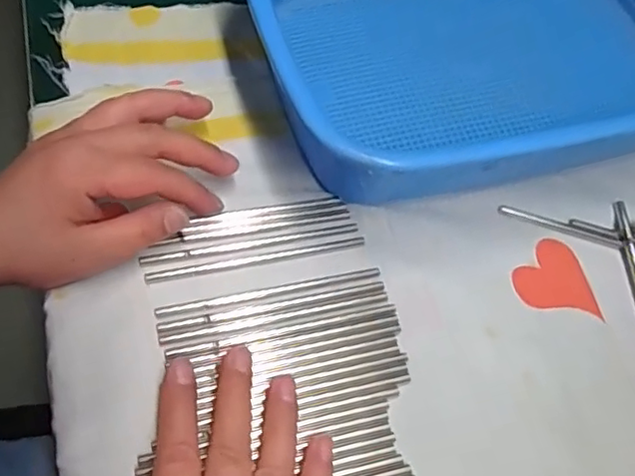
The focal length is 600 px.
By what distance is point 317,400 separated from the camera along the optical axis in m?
0.294

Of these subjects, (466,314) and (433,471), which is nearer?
(433,471)

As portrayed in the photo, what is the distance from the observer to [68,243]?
281mm

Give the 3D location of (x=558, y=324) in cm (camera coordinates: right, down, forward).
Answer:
(12.5, 4.5, 33.3)

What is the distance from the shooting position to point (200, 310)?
305mm

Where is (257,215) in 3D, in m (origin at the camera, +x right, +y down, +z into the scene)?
(-0.034, -0.013, 0.333)

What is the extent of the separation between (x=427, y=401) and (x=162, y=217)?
0.160 meters

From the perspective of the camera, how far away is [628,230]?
1.198ft

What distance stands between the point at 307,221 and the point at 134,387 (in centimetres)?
12.8

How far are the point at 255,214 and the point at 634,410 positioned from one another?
0.213 m

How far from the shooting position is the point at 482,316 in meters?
0.329

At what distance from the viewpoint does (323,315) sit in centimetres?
31.5

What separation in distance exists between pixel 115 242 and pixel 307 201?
0.361 ft

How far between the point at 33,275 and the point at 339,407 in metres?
0.164

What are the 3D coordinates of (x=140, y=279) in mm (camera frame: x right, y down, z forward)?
(-93, 22, 308)

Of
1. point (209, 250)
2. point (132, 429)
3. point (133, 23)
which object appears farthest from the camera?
point (133, 23)

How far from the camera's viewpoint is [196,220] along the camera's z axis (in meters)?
0.323

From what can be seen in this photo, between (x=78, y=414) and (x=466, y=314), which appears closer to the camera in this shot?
(x=78, y=414)

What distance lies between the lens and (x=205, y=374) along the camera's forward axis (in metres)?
0.290

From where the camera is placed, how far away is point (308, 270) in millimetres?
326

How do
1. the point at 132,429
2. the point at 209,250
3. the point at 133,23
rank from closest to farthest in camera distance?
1. the point at 132,429
2. the point at 209,250
3. the point at 133,23

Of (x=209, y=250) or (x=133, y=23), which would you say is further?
(x=133, y=23)
